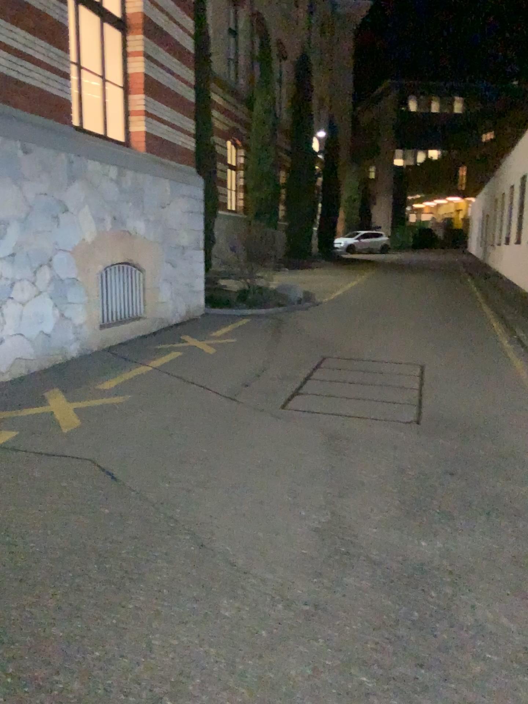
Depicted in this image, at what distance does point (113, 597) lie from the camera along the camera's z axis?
244cm

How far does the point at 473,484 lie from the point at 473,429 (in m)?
1.00

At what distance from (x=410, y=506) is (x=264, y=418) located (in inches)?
67.2

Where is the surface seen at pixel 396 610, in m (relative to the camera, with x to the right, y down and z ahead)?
(0.55, 1.10, 2.40)

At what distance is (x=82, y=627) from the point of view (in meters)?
2.26

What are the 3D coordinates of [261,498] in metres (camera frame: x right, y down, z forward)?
(-0.01, 0.89, 3.38)

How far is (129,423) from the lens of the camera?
4.55 meters

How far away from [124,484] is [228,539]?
2.90 feet

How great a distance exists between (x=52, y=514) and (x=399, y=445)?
2.38m

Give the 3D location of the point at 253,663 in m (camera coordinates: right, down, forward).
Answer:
(-0.04, 1.15, 2.11)

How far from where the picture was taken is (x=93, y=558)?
2713mm

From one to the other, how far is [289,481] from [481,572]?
126 cm

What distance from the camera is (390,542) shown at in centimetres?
293

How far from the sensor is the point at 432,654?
85.0 inches

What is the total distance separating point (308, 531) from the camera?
302 cm

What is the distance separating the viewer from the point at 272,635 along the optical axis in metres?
2.24

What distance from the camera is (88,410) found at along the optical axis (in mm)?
4871
